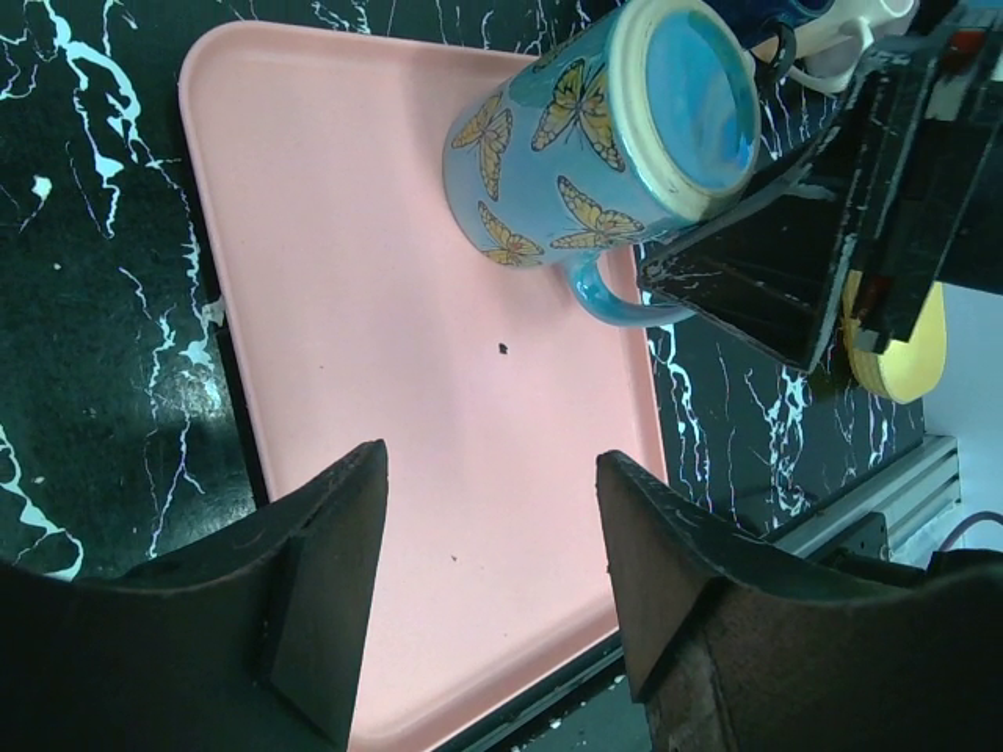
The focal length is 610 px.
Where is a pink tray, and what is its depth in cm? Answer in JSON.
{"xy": [370, 320], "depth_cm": 26.3}
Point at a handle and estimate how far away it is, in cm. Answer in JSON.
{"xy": [597, 298], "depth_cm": 29.7}
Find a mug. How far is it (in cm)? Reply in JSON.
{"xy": [621, 140], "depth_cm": 20.2}
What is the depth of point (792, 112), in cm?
47.8
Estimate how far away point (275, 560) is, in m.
0.078
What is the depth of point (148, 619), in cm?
4.7
